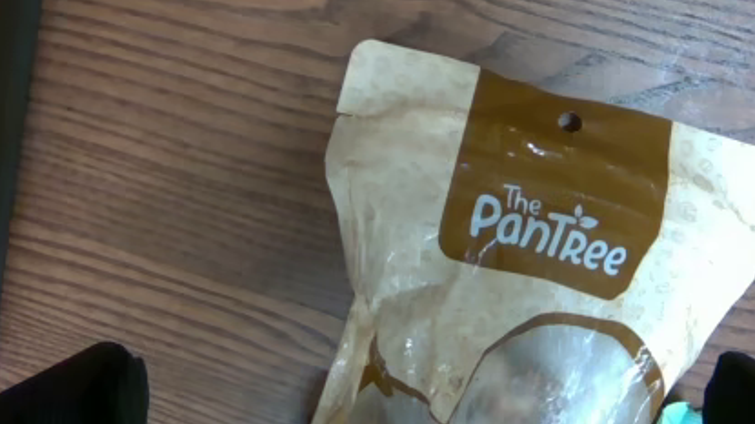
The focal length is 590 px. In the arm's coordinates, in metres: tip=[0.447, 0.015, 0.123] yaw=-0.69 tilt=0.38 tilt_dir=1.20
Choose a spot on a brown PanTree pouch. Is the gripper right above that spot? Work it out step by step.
Brown PanTree pouch: at (555, 217)
Where the gripper would land: (451, 256)
Error right in the image ≈ 0.032 m
Error up in the image ≈ 0.011 m
Image right, in the arm's axes = (cos(yaw), sin(yaw)) = (cos(-0.69), sin(-0.69)) = (0.771, -0.637)
Image up, in the arm's axes = (-sin(yaw), cos(yaw)) = (0.637, 0.771)
Move = error right × image right + error up × image up = 0.032 × (0.771, -0.637) + 0.011 × (0.637, 0.771) = (0.032, -0.012) m
Goal = tip + move = (0.447, 0.015) + (0.032, -0.012) = (0.479, 0.003) m
Length of the move = √(0.032² + (-0.012)²) = 0.034 m
Lined up (within 0.02 m)? 0.034 ≥ 0.02, so no
